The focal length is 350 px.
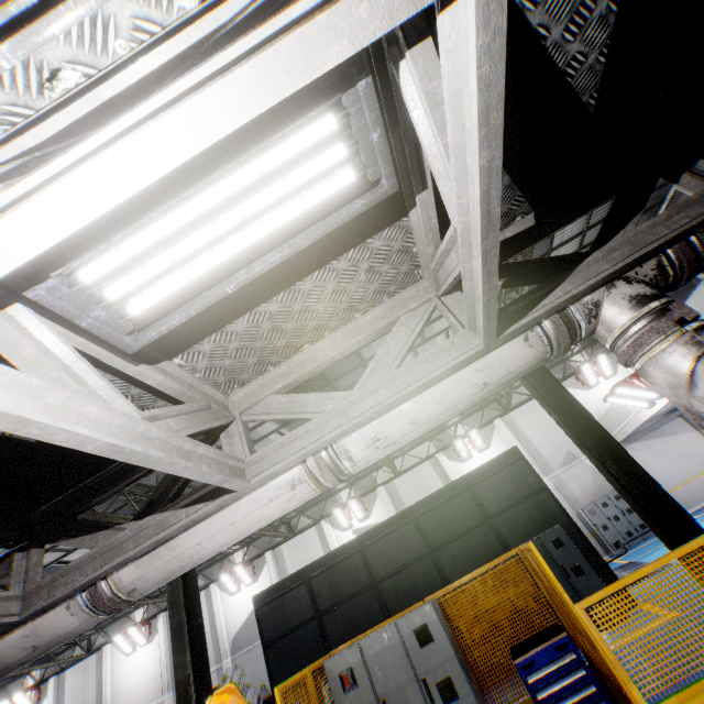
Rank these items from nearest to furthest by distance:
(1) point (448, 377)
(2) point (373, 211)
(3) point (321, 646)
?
1. (2) point (373, 211)
2. (1) point (448, 377)
3. (3) point (321, 646)

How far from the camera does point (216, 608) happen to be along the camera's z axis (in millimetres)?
20984

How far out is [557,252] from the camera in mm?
12688

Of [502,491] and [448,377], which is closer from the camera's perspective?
[448,377]

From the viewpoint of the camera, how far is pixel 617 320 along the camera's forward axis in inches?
96.4

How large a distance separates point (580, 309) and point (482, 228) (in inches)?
57.7

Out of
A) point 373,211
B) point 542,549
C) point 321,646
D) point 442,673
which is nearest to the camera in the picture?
point 373,211

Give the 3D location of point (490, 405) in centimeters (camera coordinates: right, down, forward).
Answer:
(855, 330, 2180)

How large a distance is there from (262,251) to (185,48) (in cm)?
75

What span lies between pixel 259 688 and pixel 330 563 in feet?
33.2

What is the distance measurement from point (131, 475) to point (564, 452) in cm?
2167

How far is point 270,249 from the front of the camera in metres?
1.78

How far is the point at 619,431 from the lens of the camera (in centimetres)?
1755

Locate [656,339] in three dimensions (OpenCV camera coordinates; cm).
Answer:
(198, -8, 230)

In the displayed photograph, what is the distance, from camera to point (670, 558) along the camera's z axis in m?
4.18

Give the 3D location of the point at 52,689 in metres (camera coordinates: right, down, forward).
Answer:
(-18.57, 20.89, 21.81)

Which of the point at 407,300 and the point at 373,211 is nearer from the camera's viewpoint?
the point at 373,211

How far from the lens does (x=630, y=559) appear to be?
13.9 meters

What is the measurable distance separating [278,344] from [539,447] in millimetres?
21027

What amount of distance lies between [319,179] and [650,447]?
2342 centimetres

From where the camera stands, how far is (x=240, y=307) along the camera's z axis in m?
2.35

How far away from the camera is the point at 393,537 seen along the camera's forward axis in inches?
440

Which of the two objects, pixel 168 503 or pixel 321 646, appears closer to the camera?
pixel 168 503
